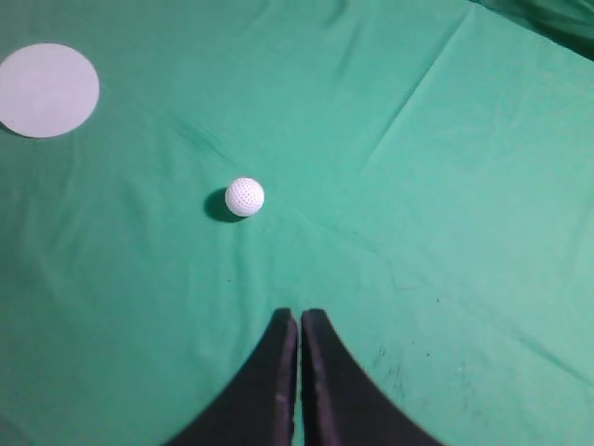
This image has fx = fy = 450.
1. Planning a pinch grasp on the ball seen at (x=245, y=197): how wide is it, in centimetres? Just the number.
4
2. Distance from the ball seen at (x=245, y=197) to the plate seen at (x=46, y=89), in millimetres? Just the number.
287
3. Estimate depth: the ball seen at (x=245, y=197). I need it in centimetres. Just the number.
46
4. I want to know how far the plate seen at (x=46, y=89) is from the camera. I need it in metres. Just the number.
0.54
